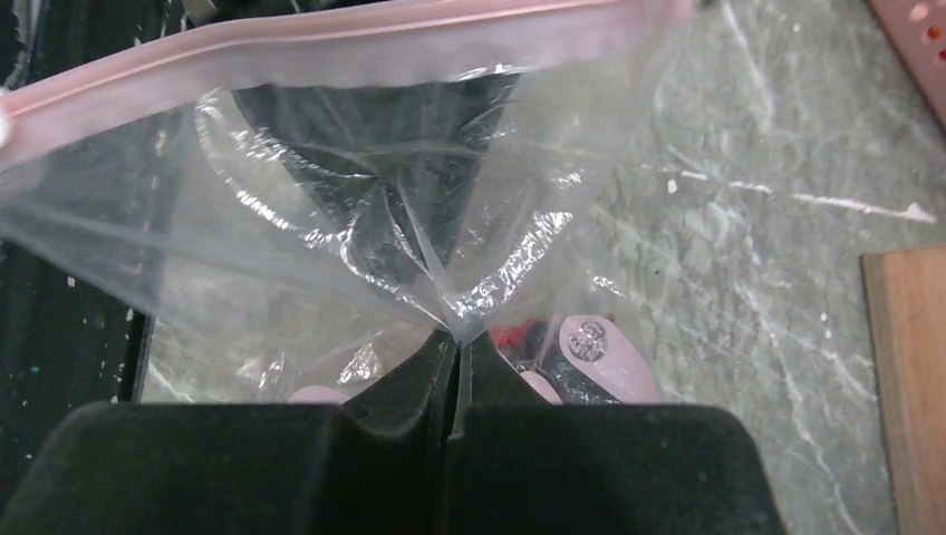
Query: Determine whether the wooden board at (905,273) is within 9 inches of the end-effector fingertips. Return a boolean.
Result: False
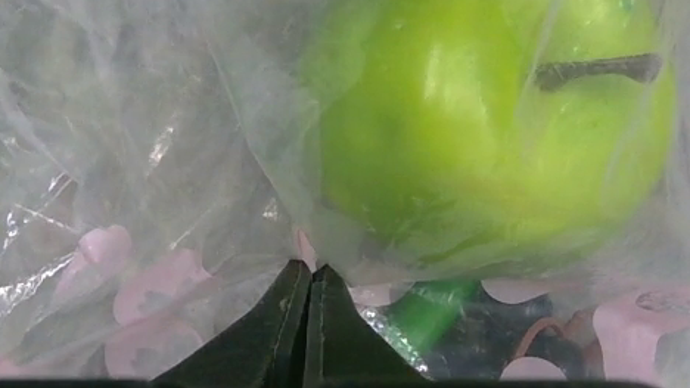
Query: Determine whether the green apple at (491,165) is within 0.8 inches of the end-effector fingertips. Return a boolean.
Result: False
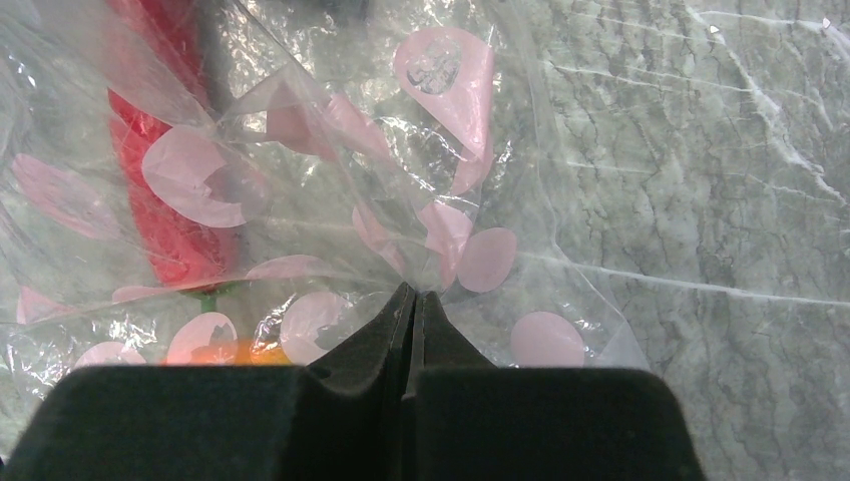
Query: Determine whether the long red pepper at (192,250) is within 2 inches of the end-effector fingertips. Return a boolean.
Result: False
